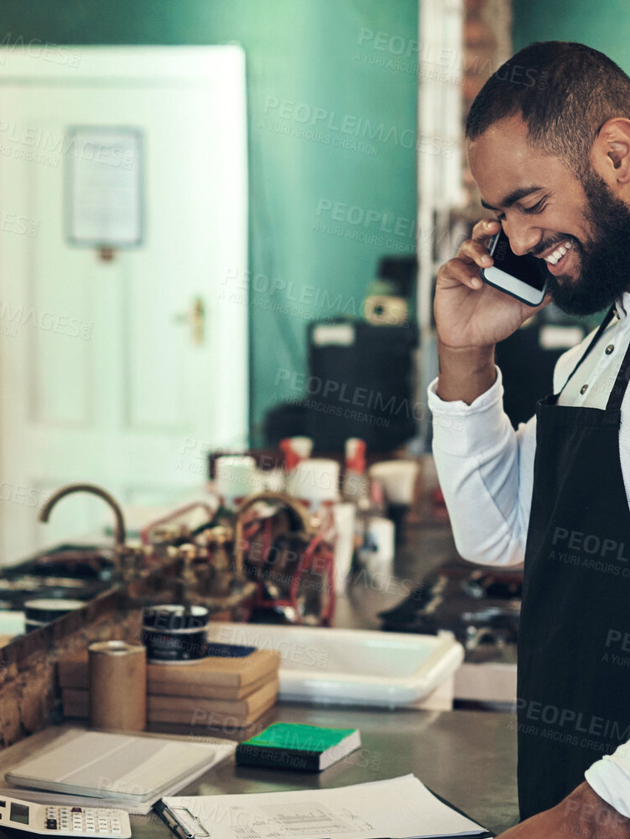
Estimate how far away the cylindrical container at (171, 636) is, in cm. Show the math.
Opposite edges: (142, 633), (206, 633)
True size: about 10.9 cm
Size in the image = 206 - 142 = 64 px
Focal length: about 1280 px
Depth = focal length * true size / size in the image = 1280 * 10.9 / 64 = 218.0 cm
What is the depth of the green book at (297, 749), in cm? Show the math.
Opposite edges: (243, 742), (351, 752)
True size: about 16.3 cm
Size in the image = sqrt((351 - 243)^2 + (752 - 742)^2) = 108 px
Depth = focal length * true size / size in the image = 1280 * 16.3 / 108 = 193.2 cm
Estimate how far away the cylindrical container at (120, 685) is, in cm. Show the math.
Opposite edges: (116, 640), (116, 730)
True size: about 14.4 cm
Size in the image = 730 - 640 = 90 px
Depth = focal length * true size / size in the image = 1280 * 14.4 / 90 = 204.8 cm
